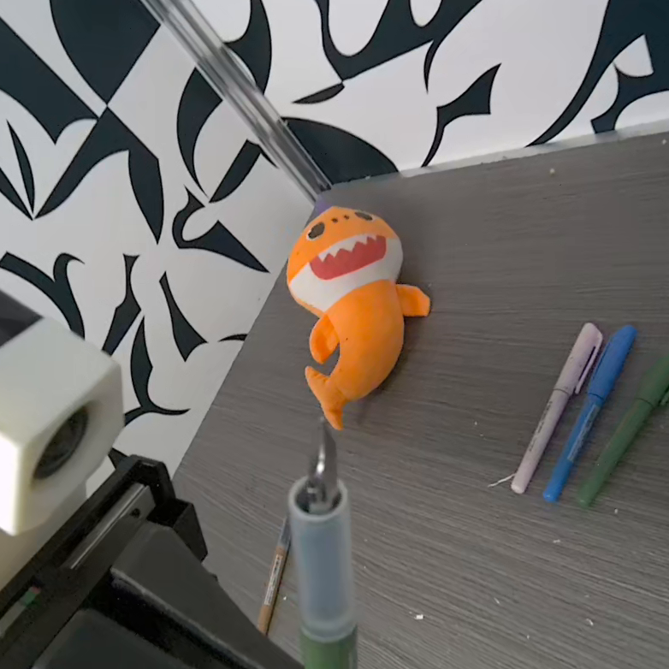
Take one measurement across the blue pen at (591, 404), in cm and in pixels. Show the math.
Real size ≈ 13.9 cm
Opposite edges: (547, 500), (628, 325)
Size in the image = √((628 − 547)² + (500 − 325)²) = 193 px
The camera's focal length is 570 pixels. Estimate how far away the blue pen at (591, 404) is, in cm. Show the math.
Distance from the camera = focal length × real size / size in the image = 570 × 13.9 / 193 = 41.1 cm
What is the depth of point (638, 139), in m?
0.523
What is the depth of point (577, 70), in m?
0.550
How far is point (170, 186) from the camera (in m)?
0.770
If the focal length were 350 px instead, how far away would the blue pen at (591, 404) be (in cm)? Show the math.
Distance from the camera = focal length × real size / size in the image = 350 × 13.9 / 193 = 25.2 cm
